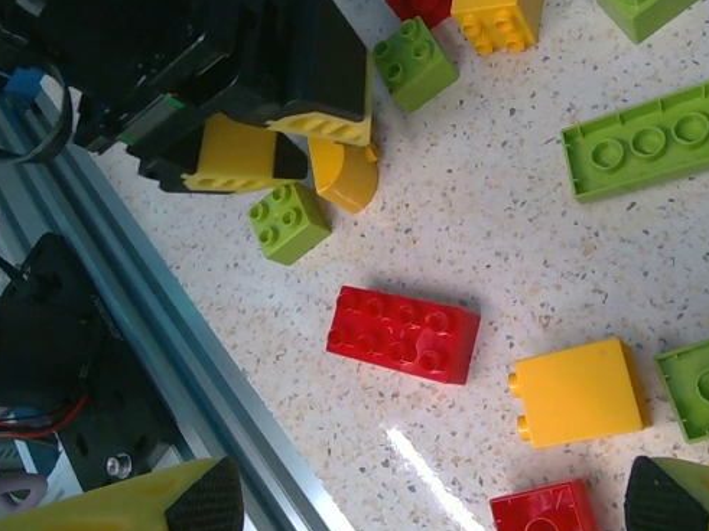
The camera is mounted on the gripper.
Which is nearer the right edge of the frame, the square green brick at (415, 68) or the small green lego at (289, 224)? the square green brick
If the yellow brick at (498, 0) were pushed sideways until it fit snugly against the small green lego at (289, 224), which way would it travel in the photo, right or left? left
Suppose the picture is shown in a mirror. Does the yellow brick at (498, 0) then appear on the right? no
